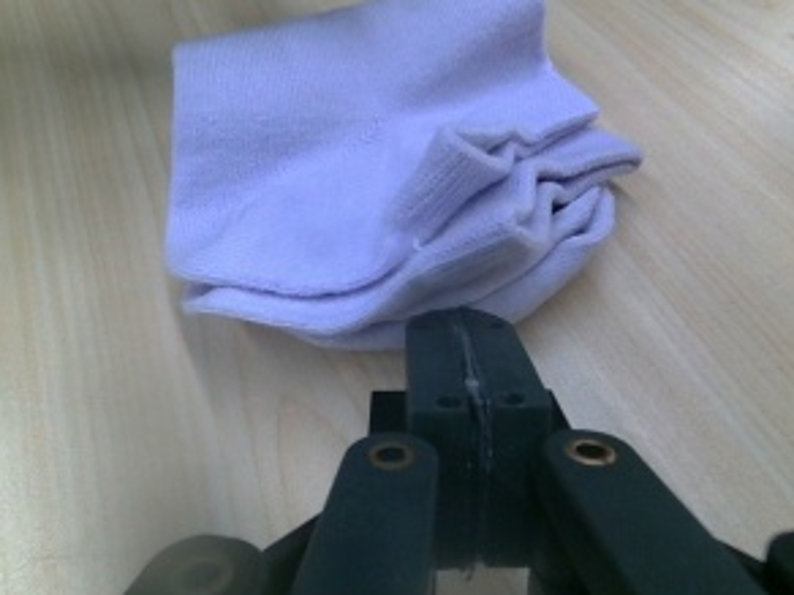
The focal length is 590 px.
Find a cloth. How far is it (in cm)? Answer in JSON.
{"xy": [395, 164], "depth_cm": 11.4}
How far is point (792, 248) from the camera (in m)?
0.13
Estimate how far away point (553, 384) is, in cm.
11.4
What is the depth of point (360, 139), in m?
0.12
